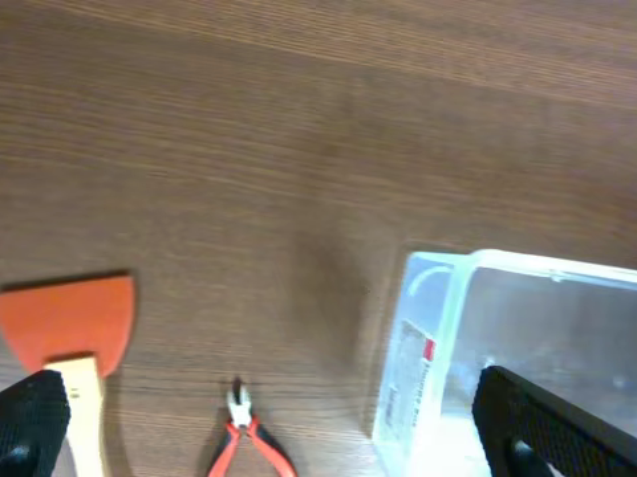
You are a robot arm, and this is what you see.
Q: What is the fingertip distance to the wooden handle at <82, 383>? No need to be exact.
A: 257 millimetres
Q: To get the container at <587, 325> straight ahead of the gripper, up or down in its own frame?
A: down
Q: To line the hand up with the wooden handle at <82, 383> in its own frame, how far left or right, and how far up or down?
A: left: 135 millimetres, then down: 153 millimetres
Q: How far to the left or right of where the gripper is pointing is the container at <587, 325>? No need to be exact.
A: right: 261 millimetres
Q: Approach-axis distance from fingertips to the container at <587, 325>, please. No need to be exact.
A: 218 millimetres
